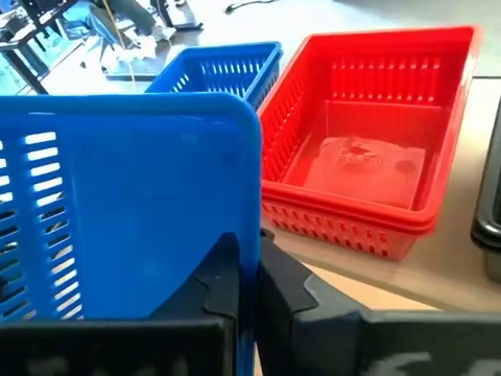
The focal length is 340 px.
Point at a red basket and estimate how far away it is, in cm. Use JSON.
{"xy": [362, 108], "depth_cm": 27.9}
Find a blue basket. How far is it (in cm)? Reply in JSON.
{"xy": [91, 188], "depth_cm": 14.9}
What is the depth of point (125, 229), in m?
0.150
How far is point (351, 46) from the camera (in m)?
0.254
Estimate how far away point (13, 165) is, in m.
0.132
